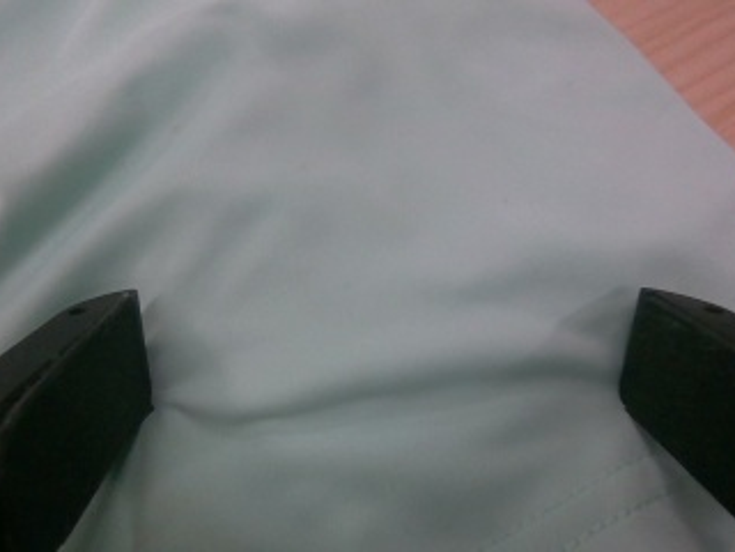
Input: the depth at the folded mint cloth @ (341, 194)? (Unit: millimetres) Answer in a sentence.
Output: The distance from the camera to the folded mint cloth @ (341, 194) is 116mm.
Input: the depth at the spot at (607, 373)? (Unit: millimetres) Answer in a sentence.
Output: The distance from the camera to the spot at (607, 373) is 96mm.
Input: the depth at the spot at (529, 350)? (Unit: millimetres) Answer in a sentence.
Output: The distance from the camera to the spot at (529, 350) is 105mm.
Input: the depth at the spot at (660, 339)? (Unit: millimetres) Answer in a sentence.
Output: The distance from the camera to the spot at (660, 339) is 85mm.
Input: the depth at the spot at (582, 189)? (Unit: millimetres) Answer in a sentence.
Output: The distance from the camera to the spot at (582, 189) is 124mm.
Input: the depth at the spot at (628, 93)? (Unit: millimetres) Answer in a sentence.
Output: The distance from the camera to the spot at (628, 93) is 134mm.
